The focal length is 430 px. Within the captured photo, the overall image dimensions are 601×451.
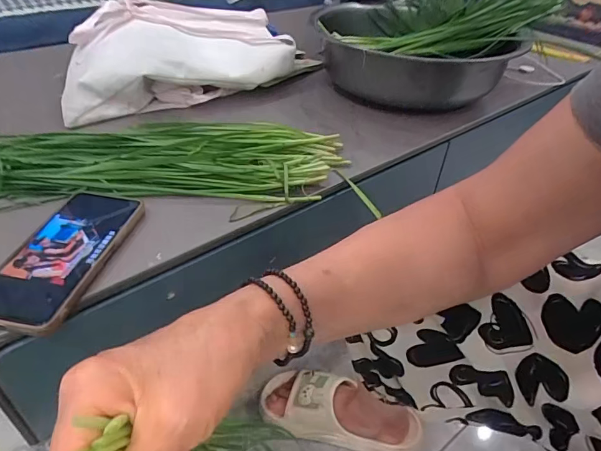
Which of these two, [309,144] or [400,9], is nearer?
[309,144]

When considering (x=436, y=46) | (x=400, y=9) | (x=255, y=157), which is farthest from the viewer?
(x=400, y=9)

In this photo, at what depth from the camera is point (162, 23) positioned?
2.368ft

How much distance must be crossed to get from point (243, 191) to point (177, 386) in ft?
1.010

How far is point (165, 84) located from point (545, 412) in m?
0.597

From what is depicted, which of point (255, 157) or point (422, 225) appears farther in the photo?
point (255, 157)

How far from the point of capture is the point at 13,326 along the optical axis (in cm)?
31.9

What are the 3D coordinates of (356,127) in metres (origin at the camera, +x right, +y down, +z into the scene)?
(0.081, -0.142, 0.613)

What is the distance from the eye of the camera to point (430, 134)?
61.3 cm

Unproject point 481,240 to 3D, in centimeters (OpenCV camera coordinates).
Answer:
(12.3, 1.0, 29.2)

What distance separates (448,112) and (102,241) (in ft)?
1.700

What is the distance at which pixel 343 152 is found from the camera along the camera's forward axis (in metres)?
0.553

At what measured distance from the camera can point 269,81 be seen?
0.678 metres

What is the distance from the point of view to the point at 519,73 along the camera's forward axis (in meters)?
0.842

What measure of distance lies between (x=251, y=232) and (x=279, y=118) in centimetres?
28.7

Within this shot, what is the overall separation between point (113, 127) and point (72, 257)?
0.274 metres

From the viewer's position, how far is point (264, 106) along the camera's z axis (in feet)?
2.178

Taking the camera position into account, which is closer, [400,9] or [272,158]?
[272,158]

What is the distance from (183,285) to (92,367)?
0.813 ft

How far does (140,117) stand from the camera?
0.608 m

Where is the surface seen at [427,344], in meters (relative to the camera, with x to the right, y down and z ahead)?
(0.110, 0.104, 0.374)

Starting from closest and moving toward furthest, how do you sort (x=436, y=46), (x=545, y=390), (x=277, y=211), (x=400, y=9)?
(x=545, y=390) → (x=277, y=211) → (x=436, y=46) → (x=400, y=9)

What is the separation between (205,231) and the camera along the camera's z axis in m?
0.445
